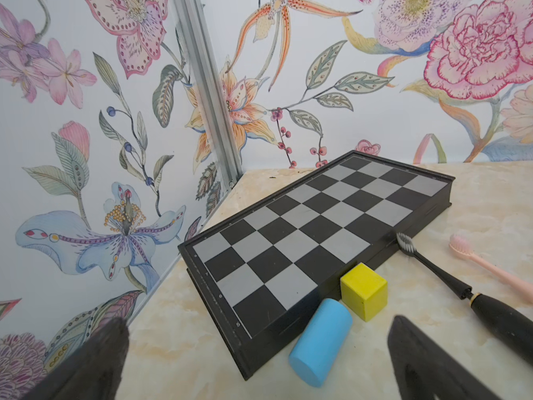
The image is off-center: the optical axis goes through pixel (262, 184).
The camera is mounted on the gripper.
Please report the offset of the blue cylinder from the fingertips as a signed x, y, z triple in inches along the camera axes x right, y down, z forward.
[1.9, 2.6, 4.3]

